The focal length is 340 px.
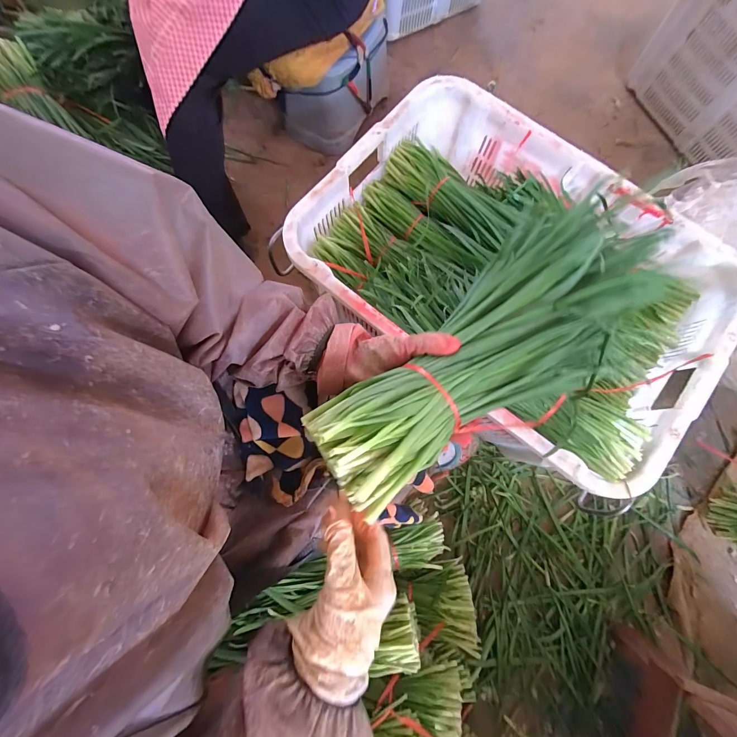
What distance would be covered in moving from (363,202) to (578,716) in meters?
1.12

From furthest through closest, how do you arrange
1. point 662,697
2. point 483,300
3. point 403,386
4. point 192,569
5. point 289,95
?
1. point 289,95
2. point 662,697
3. point 483,300
4. point 403,386
5. point 192,569

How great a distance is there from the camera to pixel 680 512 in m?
0.82

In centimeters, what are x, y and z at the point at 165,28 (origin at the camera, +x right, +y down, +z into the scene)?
(-40.1, -67.3, 67.1)

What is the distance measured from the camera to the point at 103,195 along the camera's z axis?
0.693 feet

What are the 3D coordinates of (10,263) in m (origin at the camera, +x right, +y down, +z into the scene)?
(-0.151, -0.044, 0.143)

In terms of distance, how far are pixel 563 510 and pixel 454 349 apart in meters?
0.71

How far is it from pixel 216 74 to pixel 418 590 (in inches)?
45.03

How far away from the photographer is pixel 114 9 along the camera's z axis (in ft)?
3.68

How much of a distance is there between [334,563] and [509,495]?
0.64 metres

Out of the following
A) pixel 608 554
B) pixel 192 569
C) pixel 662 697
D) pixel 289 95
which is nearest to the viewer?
pixel 192 569

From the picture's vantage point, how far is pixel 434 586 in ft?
2.16

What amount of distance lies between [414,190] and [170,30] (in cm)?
57.9

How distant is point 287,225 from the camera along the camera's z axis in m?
0.56

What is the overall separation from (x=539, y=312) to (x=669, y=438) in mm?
360

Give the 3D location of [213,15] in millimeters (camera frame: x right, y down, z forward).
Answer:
(-300, -684, 658)

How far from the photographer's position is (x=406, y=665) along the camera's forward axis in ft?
1.64

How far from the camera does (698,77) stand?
35.17 inches

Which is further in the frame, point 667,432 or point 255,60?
point 255,60

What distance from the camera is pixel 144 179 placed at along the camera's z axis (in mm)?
215

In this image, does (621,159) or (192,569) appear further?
(621,159)

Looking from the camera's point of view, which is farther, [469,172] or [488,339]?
[469,172]

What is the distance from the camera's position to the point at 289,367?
31.9 cm
